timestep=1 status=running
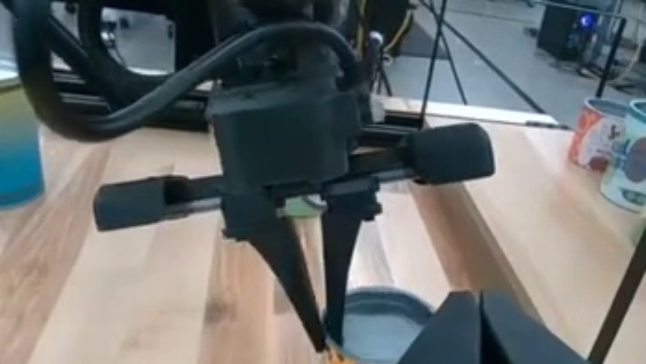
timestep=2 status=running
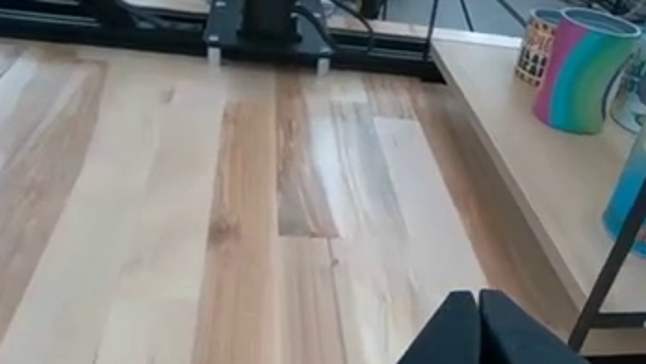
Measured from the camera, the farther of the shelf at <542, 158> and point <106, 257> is the shelf at <542, 158>.
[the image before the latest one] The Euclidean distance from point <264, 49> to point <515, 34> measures 211 inches.
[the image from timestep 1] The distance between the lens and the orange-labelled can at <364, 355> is 12 inches.
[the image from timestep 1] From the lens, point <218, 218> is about 20 inches away.
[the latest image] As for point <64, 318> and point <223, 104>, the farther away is point <223, 104>.
